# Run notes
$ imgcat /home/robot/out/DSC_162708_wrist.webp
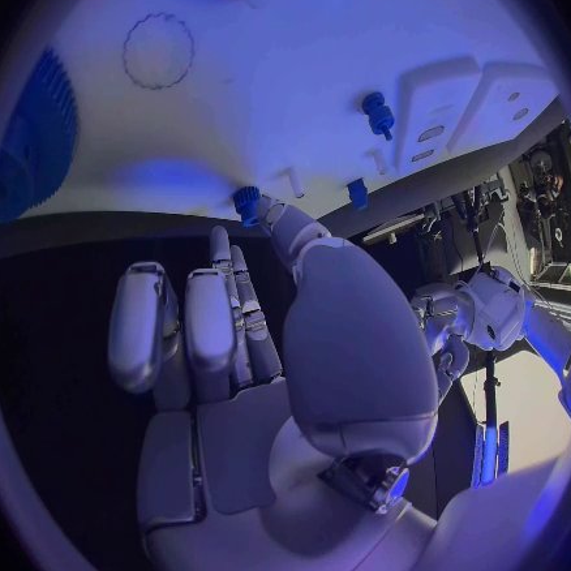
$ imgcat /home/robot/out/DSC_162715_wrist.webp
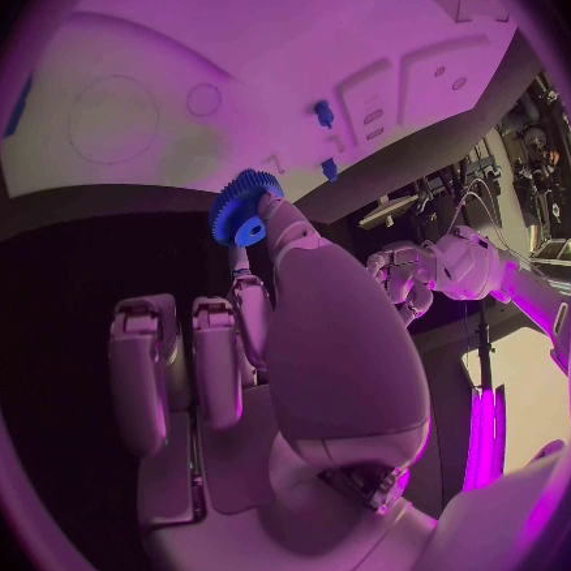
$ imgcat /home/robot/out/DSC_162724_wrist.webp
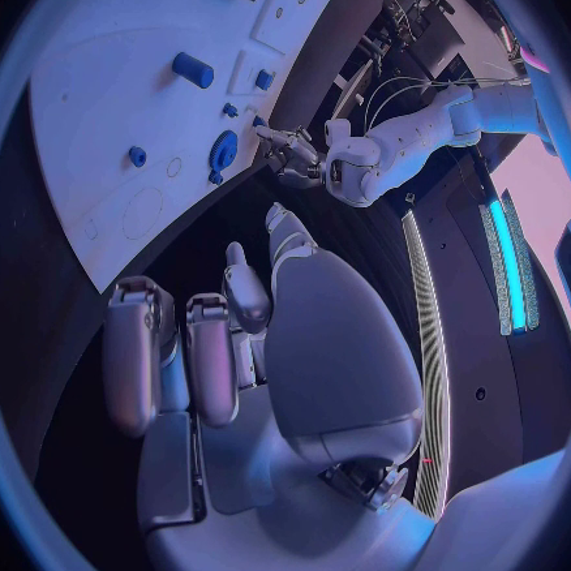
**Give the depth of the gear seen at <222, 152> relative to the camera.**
About 239 millimetres

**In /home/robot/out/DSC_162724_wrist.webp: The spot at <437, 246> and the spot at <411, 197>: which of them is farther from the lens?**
The spot at <411, 197>

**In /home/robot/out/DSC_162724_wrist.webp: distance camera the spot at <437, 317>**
About 1168 millimetres

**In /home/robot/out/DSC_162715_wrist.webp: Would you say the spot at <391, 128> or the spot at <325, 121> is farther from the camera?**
The spot at <391, 128>

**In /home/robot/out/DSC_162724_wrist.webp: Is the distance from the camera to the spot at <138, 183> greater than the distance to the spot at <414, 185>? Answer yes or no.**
No

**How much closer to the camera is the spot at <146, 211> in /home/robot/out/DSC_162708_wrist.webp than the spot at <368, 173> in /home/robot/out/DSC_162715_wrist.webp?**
230 millimetres

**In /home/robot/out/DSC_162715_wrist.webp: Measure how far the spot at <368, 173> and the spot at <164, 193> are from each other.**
About 374 millimetres

